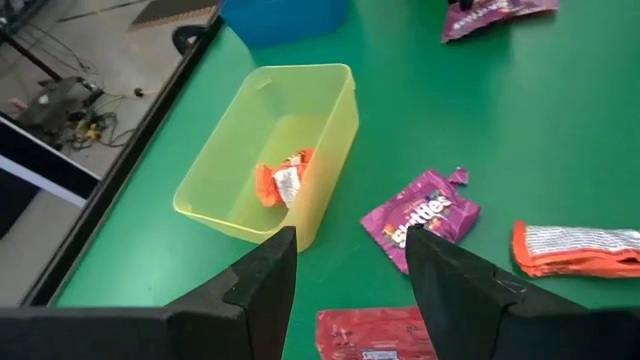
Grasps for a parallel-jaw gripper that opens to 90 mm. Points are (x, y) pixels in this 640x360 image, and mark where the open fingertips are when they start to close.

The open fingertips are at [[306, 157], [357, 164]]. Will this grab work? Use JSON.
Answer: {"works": true}

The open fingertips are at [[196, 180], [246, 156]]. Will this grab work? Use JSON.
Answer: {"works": true}

